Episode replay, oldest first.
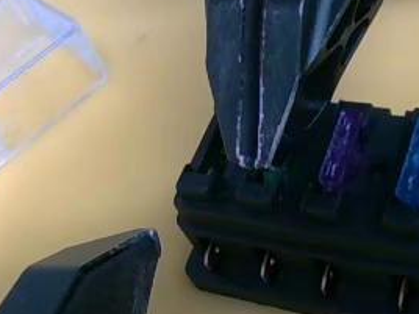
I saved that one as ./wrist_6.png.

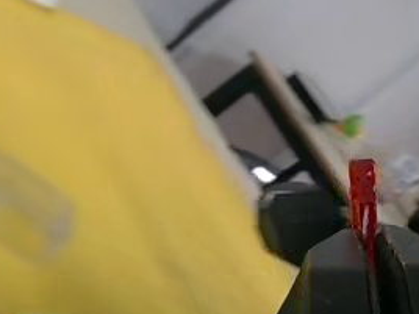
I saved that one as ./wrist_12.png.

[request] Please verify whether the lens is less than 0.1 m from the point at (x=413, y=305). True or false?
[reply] true
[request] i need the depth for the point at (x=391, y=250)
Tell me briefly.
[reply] Depth: 0.082 m.
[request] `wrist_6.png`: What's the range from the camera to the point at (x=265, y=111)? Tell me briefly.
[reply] About 0.112 m from the camera.
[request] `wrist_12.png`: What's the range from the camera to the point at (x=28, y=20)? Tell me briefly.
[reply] I'd estimate 0.548 m.
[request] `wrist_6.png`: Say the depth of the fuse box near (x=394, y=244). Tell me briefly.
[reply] Estimated at 0.117 m.
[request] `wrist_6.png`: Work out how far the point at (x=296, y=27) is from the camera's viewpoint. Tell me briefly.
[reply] Looks like 0.103 m.
